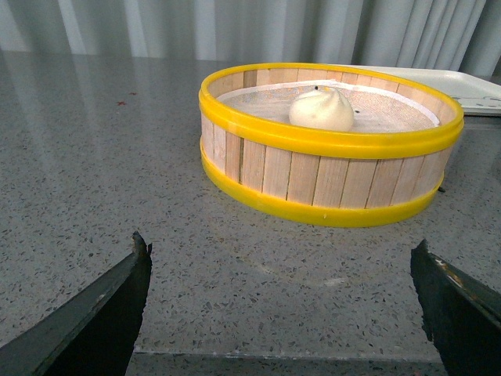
Question: If you covered the half of the photo that does show the part of the yellow-rimmed wooden steamer basket at [328, 172], which half would stay visible, left or right?
Answer: left

Question: Is 'go left' good advice for getting the gripper to the white bun, judging by the camera view?
Answer: no

